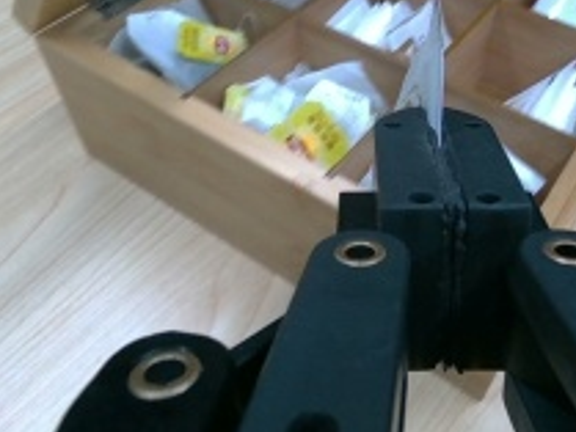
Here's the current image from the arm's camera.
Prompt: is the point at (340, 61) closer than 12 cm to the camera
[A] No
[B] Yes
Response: [A]

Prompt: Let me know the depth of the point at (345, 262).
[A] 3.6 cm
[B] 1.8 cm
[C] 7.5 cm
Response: [C]

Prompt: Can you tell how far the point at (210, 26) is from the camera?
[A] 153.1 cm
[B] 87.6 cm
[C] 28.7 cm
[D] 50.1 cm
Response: [C]

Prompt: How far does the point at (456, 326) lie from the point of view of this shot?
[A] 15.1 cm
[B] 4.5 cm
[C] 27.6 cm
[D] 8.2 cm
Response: [D]

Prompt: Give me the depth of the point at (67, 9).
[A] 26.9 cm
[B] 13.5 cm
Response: [A]

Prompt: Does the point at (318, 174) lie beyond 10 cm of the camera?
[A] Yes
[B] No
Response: [A]

